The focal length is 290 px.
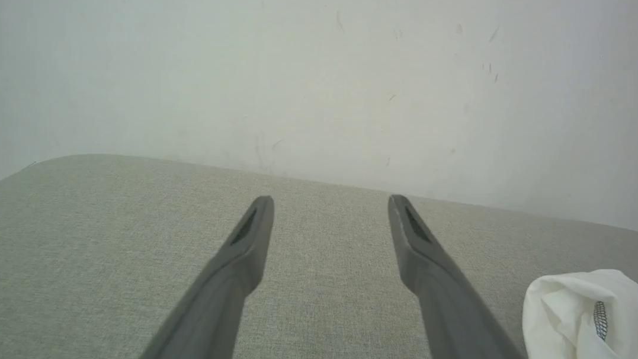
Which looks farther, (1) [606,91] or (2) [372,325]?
(1) [606,91]

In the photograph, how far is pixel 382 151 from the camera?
1.909ft

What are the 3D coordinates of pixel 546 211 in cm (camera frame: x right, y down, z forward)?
(52.8, 7.7, 64.0)

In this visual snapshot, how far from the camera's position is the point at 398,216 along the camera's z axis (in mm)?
91

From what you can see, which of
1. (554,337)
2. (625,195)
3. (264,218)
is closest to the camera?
(264,218)

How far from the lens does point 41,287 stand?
234 mm

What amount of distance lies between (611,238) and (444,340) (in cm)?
56.2

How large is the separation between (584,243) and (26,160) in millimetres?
1033

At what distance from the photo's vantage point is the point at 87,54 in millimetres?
515

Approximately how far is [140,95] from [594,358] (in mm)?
684

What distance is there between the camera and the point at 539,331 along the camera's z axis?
199mm

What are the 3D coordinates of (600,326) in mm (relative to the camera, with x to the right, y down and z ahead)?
(187, 99, 179)

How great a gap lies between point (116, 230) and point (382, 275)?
0.26m

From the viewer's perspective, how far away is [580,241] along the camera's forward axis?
0.39 meters

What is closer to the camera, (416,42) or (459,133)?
(416,42)

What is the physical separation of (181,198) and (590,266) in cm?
51.0

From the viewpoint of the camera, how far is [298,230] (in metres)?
0.33

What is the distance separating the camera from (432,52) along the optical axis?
0.48m

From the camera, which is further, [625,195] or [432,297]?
[625,195]

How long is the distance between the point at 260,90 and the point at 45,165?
12.86 inches

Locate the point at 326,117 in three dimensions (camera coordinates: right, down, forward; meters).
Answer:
(0.014, -0.118, 0.551)

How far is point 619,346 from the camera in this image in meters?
0.17

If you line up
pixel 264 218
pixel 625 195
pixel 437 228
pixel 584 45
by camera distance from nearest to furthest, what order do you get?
pixel 264 218 → pixel 437 228 → pixel 584 45 → pixel 625 195
